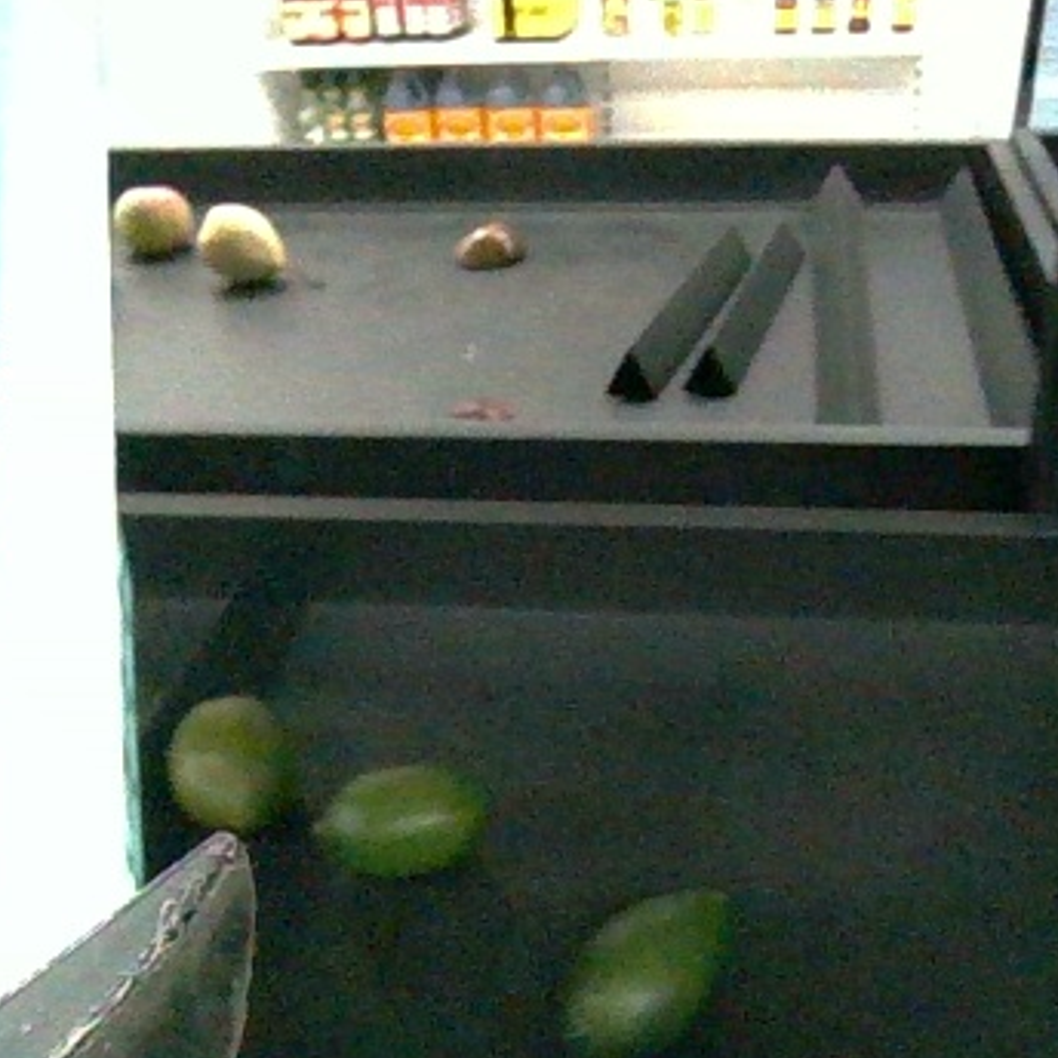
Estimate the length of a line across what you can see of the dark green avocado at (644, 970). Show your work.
True span ≈ 5.8 cm
Opposite edges: (587, 945), (704, 998)
Span in the image = sqrt((704 - 587)^2 + (998 - 945)^2) = 128 px
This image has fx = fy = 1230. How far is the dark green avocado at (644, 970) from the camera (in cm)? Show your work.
Depth = focal length * true span / span in the image = 1230 * 5.8 / 128 = 55.7 cm
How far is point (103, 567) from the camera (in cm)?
19.3
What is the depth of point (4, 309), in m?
0.217
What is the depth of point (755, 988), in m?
0.597
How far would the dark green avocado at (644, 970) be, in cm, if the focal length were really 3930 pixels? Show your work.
Depth = focal length * true span / span in the image = 3930 * 5.8 / 128 = 178.1 cm
